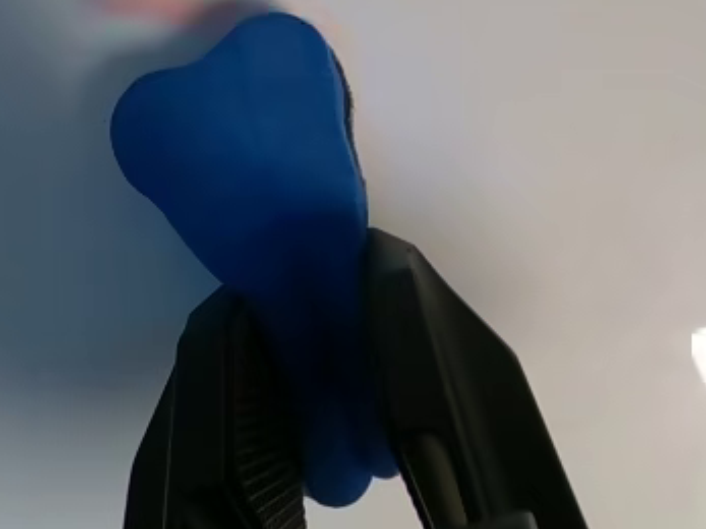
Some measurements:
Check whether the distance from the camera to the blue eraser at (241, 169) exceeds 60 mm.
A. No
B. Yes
B. Yes

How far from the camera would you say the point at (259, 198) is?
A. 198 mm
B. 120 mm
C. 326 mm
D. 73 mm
B. 120 mm

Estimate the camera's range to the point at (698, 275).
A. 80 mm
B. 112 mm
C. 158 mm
C. 158 mm

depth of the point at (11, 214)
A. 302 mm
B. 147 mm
B. 147 mm

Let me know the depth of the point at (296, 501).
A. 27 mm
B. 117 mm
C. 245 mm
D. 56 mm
B. 117 mm

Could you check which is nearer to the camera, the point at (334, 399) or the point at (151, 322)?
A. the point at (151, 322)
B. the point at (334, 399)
B. the point at (334, 399)

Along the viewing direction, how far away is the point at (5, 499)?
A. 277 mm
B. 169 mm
B. 169 mm

